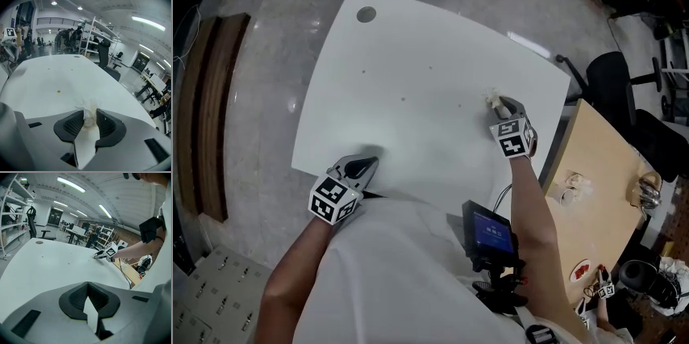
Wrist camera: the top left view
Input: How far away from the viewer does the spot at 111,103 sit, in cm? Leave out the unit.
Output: 14.5
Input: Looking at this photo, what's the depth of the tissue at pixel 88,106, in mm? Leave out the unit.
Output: 116
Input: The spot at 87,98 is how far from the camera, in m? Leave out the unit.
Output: 0.142
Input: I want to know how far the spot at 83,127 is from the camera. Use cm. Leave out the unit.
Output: 9.8
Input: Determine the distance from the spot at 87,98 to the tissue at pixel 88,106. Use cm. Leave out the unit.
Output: 3.0
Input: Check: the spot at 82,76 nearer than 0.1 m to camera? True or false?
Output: False
